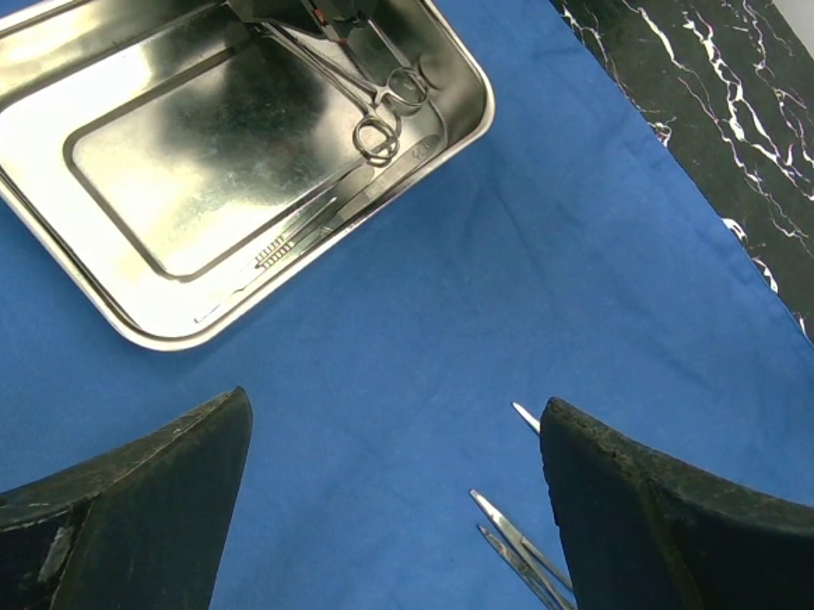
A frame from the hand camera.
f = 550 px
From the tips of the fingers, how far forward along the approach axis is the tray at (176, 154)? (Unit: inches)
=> Roughly 7.0 inches.
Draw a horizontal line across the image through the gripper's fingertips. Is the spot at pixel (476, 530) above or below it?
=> The spot at pixel (476, 530) appears below the gripper's fingertips in the image.
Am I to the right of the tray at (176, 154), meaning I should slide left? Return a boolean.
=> true
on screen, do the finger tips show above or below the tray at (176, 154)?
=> The finger tips appear below the tray at (176, 154) in the photo.
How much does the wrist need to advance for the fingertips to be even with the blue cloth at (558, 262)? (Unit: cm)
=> Around 19.2 centimeters forward.
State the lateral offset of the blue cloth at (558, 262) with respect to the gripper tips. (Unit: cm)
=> 10.6 centimeters right, approximately.
